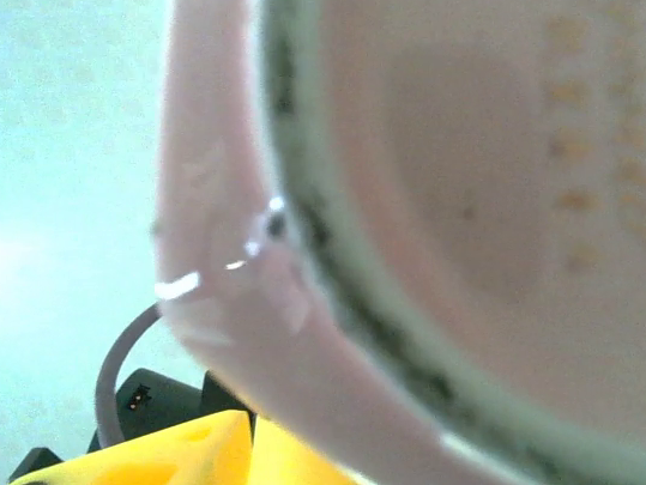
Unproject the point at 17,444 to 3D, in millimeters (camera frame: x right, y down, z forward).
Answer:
(-389, 258, 609)

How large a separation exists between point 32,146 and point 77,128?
0.156 ft

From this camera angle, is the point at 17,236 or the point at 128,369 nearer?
the point at 17,236

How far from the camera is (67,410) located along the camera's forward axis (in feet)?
1.95

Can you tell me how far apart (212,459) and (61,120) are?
0.54 m

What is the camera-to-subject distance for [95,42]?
511mm

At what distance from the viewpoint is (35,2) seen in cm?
48.4

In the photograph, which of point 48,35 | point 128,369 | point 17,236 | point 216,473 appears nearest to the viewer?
point 216,473

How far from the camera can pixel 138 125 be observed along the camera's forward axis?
53.8 cm

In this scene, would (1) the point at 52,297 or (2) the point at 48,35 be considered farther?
(1) the point at 52,297

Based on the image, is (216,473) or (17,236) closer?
(216,473)

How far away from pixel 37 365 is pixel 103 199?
226mm

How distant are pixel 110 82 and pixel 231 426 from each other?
1.742ft

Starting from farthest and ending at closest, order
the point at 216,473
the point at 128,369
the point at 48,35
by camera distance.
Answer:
the point at 128,369, the point at 48,35, the point at 216,473

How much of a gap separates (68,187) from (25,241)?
7.8cm

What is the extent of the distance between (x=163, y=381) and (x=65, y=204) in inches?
14.18

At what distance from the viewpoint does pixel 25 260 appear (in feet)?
1.77

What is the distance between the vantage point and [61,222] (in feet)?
1.75

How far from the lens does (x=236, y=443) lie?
0.08m

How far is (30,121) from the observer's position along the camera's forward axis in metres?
0.51

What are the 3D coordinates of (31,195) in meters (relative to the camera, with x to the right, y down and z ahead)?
(-0.312, -0.050, 0.520)

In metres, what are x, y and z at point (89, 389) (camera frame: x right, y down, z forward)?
(-0.286, 0.181, 0.585)

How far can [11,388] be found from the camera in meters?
0.59
